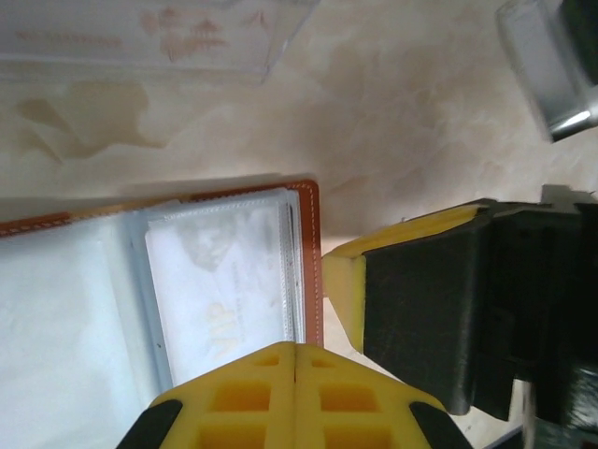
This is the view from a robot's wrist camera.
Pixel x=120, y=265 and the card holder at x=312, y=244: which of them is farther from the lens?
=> the card holder at x=312, y=244
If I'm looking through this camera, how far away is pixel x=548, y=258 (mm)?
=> approximately 96 mm
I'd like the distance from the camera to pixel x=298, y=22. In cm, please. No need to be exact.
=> approximately 15 cm
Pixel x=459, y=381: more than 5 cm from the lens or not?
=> yep
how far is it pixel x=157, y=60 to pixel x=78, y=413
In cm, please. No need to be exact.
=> approximately 13 cm
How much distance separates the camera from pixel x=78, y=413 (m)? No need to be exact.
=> approximately 0.14 m
